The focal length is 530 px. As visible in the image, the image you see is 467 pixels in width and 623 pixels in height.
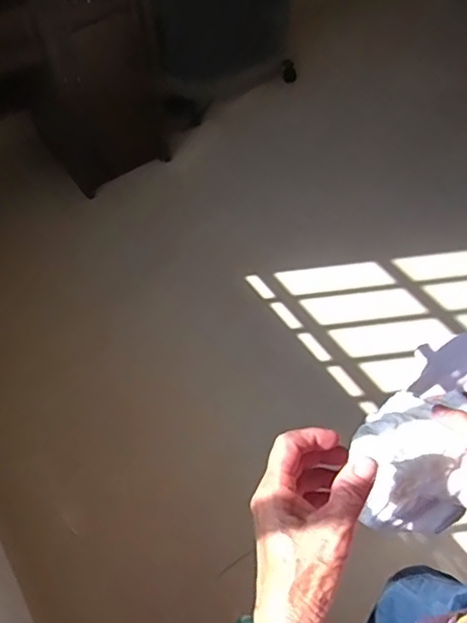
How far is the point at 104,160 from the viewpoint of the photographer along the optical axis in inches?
66.27

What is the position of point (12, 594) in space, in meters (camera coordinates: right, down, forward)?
(-0.449, 0.572, 1.052)

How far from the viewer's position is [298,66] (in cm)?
209.5

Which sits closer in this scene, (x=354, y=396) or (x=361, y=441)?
(x=361, y=441)

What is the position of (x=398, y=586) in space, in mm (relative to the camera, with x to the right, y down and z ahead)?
(219, 370, 744)

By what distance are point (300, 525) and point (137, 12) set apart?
55.26 inches

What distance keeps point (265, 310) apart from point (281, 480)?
1157 mm

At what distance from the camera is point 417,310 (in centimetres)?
151.2

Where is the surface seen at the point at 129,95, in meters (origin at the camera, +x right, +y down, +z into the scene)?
(-0.312, -0.643, 1.559)

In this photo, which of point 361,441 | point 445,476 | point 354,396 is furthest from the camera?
point 354,396

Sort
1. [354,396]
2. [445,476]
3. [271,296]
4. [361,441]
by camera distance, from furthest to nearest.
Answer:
1. [271,296]
2. [354,396]
3. [361,441]
4. [445,476]

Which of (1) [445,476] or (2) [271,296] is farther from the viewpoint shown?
(2) [271,296]

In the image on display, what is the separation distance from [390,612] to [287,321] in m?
0.85

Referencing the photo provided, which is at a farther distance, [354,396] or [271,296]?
[271,296]

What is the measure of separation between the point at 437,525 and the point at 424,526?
0.037ft

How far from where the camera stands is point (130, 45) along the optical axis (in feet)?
4.71

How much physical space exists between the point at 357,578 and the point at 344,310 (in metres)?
0.70

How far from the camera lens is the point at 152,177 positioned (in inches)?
70.45

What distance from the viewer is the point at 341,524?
0.33 metres

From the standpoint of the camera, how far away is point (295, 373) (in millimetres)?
1413

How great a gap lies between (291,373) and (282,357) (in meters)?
0.05

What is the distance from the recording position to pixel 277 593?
0.33m

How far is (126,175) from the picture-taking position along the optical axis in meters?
1.75
